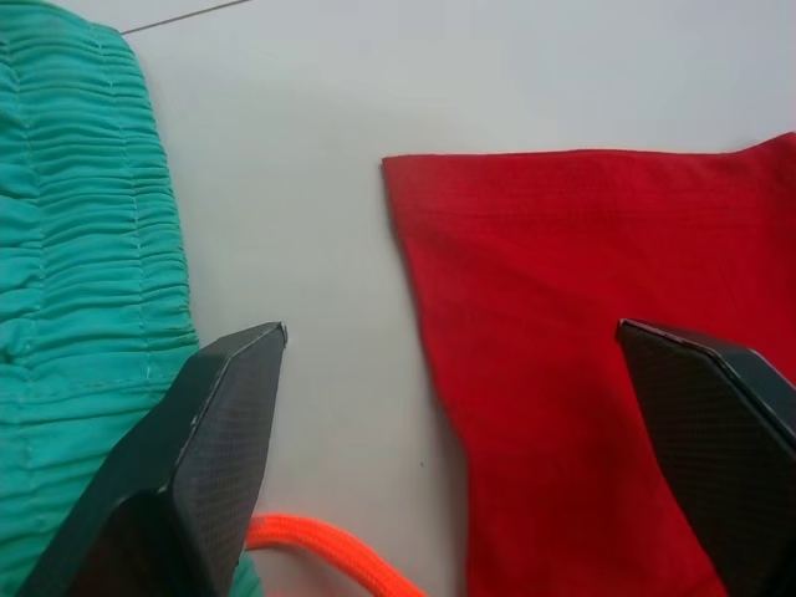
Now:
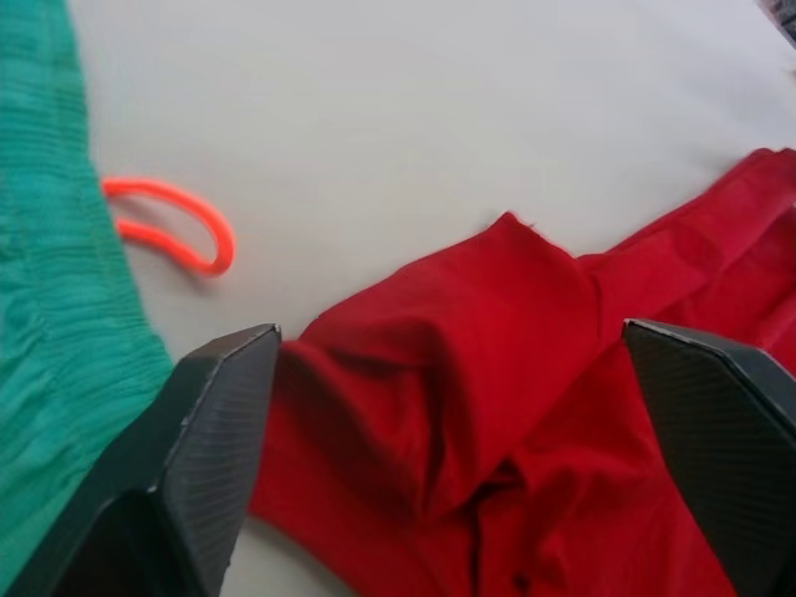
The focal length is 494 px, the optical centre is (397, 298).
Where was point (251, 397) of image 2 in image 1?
on the gripper
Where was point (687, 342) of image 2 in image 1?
on the gripper
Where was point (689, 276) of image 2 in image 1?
out of view
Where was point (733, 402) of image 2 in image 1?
on the gripper
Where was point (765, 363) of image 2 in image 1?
on the gripper
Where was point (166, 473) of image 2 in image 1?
on the gripper
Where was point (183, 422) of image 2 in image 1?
on the gripper
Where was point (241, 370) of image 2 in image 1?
on the gripper
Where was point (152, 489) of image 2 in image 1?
on the gripper
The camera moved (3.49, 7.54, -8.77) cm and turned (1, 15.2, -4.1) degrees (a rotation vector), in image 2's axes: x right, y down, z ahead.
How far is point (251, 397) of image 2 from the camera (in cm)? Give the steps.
Same point in image 1: it moves with the camera, so can't triangulate
Estimated depth ≈ 8.2 cm
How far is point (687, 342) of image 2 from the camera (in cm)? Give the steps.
Same point in image 1: it moves with the camera, so can't triangulate
Estimated depth ≈ 7.9 cm
